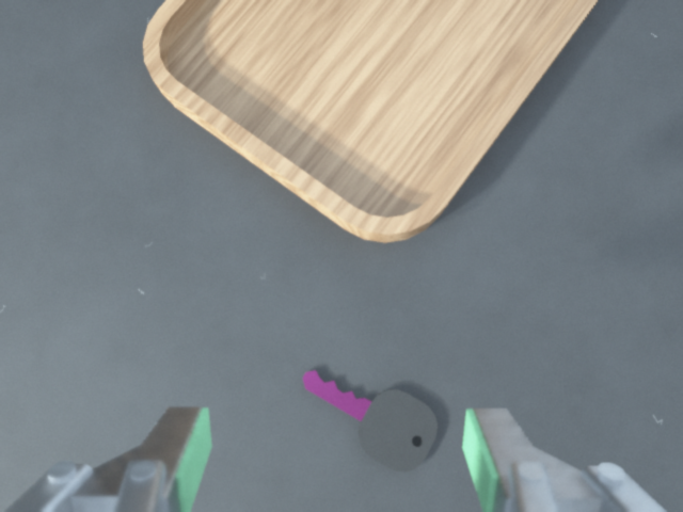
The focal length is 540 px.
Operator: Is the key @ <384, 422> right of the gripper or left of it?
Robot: That's right.
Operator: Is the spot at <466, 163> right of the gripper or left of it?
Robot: That's right.
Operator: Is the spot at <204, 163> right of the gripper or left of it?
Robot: That's left.
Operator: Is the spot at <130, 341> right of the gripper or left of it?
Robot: That's left.
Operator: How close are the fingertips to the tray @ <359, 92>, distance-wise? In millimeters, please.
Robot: About 150 mm straight-line.
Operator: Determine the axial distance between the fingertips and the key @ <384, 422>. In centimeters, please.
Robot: Around 6.3 cm forward.
